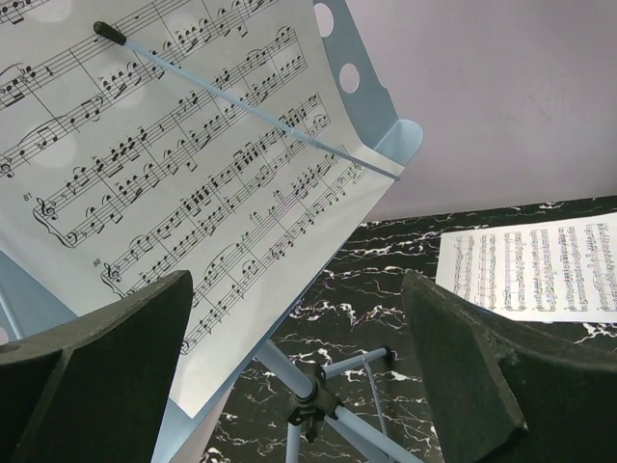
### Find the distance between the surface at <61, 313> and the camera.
Approximately 182 mm

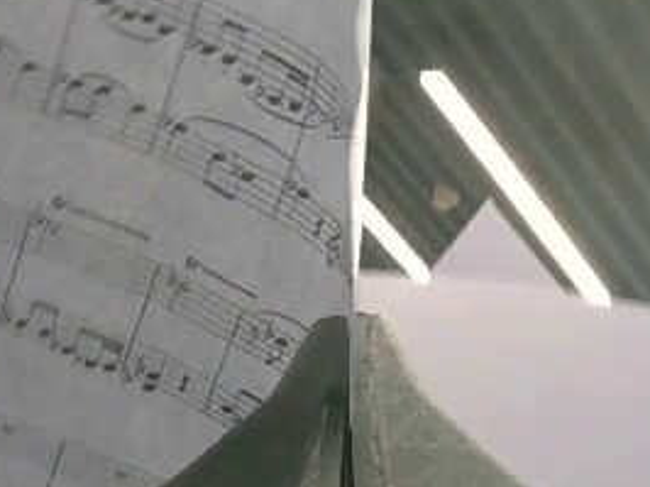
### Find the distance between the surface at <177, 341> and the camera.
Approximately 167 mm

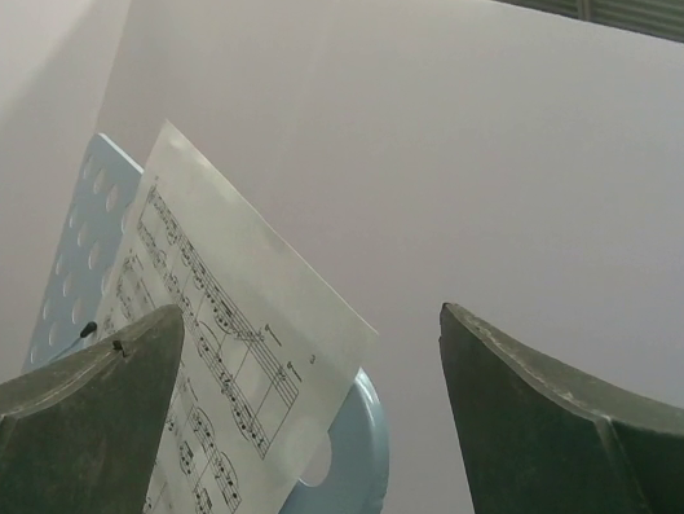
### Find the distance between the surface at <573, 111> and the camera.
Approximately 576 mm

